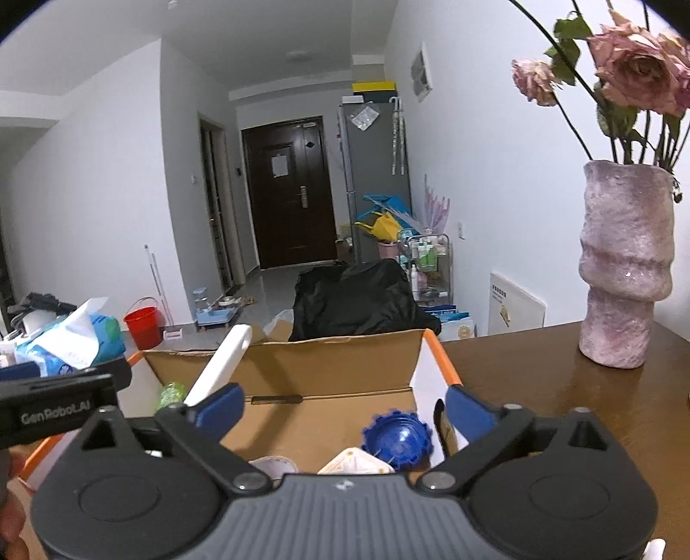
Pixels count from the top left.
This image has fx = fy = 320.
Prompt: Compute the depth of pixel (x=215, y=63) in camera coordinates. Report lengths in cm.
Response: around 250.2 cm

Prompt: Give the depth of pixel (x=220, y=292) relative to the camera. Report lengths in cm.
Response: around 315.6 cm

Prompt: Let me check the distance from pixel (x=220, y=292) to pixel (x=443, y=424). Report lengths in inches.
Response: around 128.3 in

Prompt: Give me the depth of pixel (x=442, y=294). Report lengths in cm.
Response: around 181.9 cm

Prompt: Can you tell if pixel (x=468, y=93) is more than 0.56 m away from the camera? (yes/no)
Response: yes

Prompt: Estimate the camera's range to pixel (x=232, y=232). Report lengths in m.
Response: around 3.554 m

